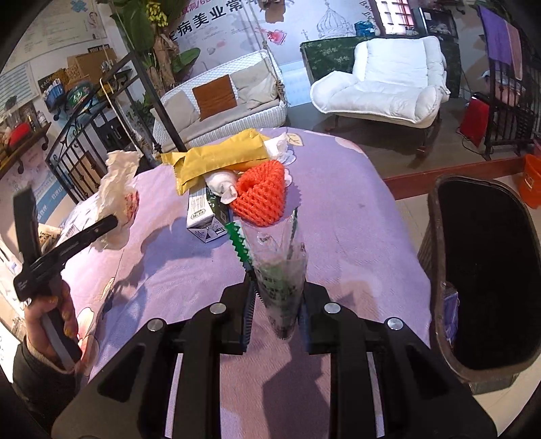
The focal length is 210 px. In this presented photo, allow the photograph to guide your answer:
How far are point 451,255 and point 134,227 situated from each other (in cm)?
67.2

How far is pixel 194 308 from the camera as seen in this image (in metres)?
0.191

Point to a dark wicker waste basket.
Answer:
[484, 270]

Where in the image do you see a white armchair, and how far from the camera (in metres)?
(385,84), 1.023 metres

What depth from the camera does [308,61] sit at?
5.176 ft

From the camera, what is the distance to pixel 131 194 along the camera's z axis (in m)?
0.210

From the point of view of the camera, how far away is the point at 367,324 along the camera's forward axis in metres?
0.070

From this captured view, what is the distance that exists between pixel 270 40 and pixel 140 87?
1619mm

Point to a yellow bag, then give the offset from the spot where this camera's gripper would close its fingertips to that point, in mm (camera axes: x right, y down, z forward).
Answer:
(220,159), offset (-70, -113, 124)

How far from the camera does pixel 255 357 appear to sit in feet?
0.435

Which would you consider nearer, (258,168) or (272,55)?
(258,168)

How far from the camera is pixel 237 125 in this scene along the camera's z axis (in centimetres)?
123.9

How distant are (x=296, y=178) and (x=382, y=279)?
0.177 meters

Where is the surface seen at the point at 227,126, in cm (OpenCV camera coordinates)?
(-30.6, -60.5, 124.8)

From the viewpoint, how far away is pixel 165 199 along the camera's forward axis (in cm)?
37.9

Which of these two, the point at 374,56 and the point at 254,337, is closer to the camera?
the point at 254,337

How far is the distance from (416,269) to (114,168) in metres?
0.323

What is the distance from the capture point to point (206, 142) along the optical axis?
1318 millimetres

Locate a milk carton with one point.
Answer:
(203, 216)

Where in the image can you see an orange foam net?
[260,196]

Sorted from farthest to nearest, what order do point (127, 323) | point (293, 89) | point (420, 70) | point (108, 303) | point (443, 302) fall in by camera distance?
point (293, 89)
point (420, 70)
point (108, 303)
point (127, 323)
point (443, 302)

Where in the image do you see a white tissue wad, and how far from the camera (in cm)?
(223, 182), 24.6 cm

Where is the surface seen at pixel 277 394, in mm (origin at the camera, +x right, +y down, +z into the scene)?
(2, 122, 107)
